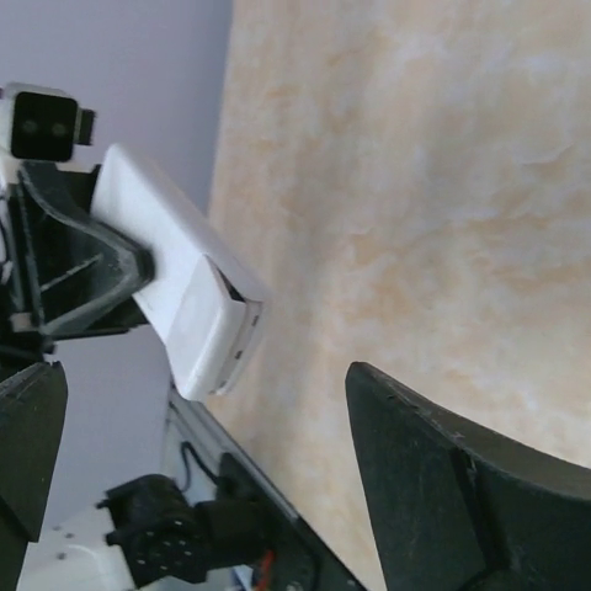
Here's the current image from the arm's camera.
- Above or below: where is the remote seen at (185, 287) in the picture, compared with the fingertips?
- Above.
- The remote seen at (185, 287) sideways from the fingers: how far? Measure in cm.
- 0.9 centimetres to the left.
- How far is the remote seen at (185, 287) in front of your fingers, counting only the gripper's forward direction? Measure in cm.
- ~6.2 centimetres.
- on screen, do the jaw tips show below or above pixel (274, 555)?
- Above.
